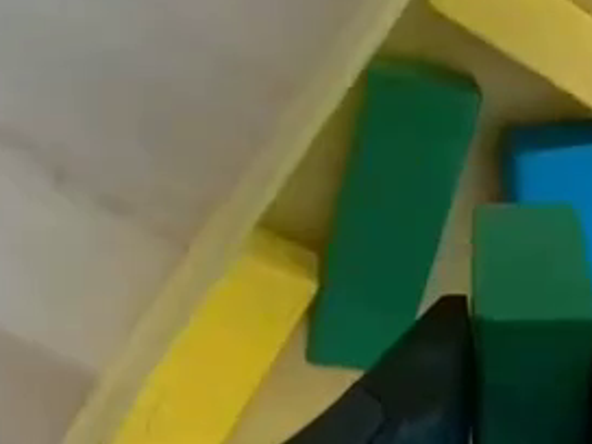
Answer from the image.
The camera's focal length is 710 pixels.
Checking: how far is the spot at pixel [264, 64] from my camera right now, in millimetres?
about 156 millimetres

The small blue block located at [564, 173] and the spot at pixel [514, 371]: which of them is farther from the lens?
the small blue block located at [564, 173]

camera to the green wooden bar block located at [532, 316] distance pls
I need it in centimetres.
about 7.9 centimetres

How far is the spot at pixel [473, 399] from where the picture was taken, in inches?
about 3.4 inches

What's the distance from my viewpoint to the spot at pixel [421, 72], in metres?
about 0.148 metres

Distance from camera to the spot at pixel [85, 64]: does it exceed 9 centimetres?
yes

